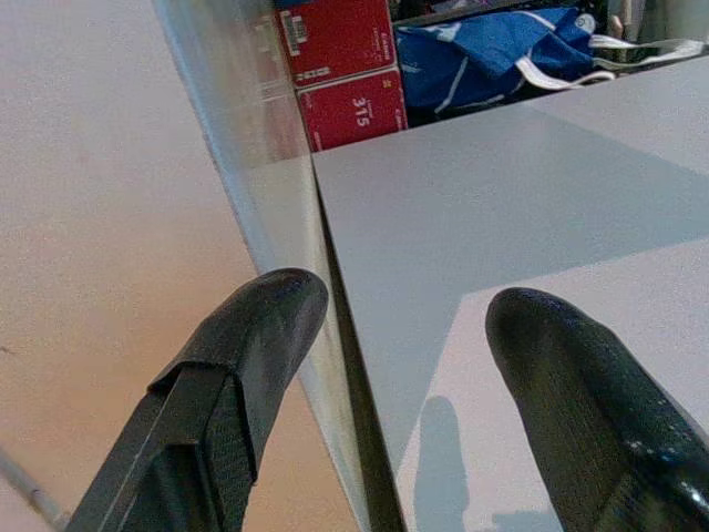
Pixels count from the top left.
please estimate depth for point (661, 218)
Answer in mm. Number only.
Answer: 355
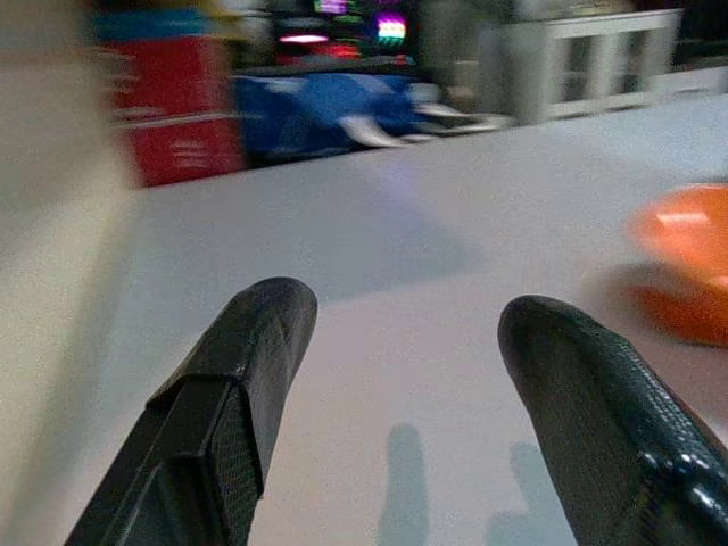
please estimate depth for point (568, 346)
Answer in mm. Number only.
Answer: 78
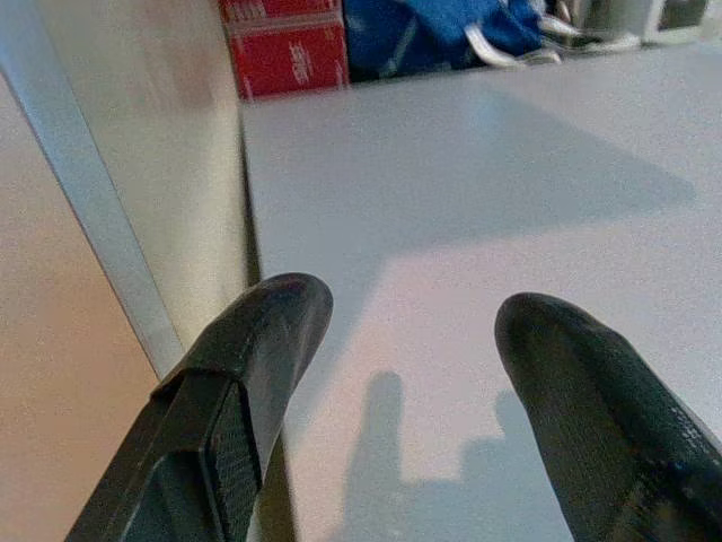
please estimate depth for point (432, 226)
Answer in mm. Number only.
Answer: 336
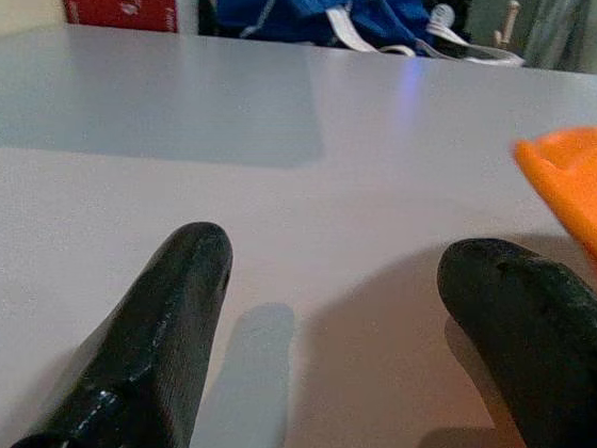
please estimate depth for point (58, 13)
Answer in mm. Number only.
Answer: 602
